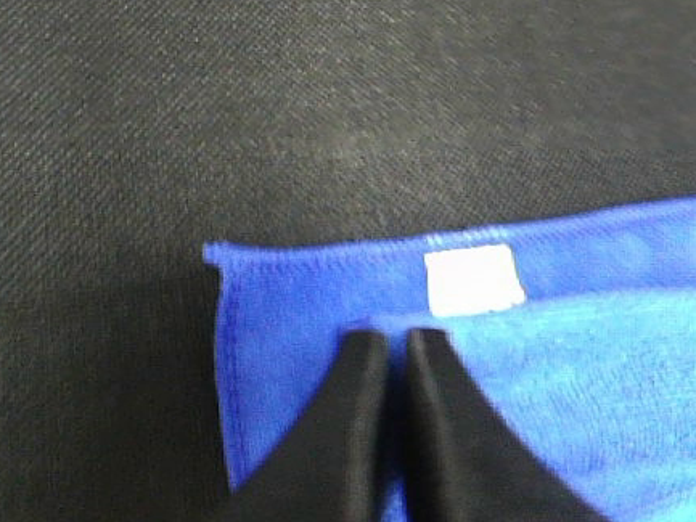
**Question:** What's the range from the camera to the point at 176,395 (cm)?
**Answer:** 18.5 cm

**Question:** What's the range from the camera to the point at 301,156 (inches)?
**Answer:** 8.4 in

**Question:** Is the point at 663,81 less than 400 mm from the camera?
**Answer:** yes

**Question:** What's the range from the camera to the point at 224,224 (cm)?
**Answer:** 20.1 cm

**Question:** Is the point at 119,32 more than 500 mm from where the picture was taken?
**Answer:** no

